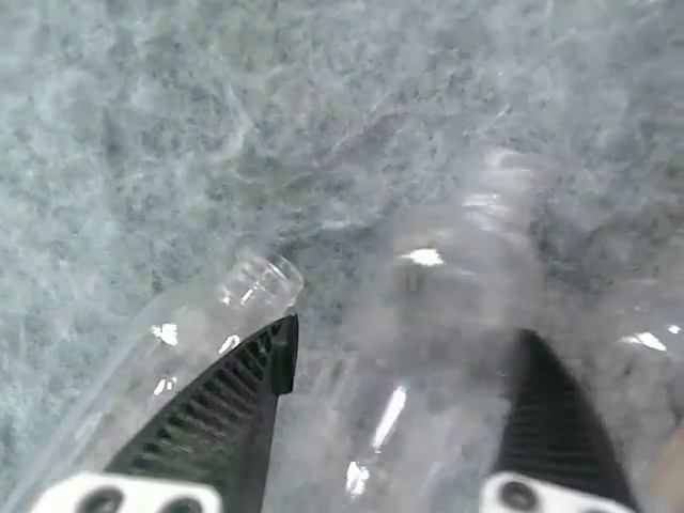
Operator: Work out how far the point at (644,48) is from the camera's viewpoint. Report lengths in cm.
Robot: 12.8 cm
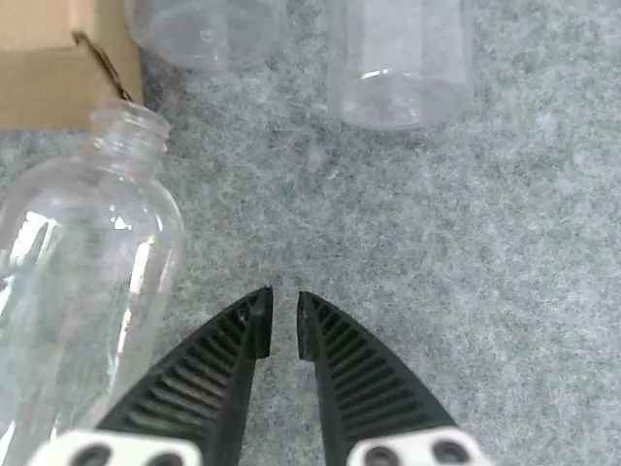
Operator: Work out how far the bottle at (82,263) is from the camera's viewpoint. Report lengths in cm.
Robot: 10.1 cm
